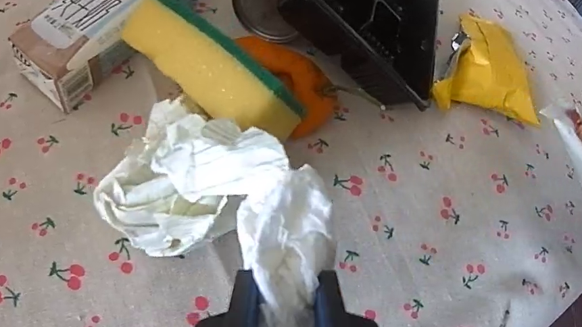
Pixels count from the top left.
If the white tissue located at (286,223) were picked up and set down at the sponge, it would have traveled across the image to the left.
The sponge is the target; the vertical direction the white tissue needs to travel in the image is up.
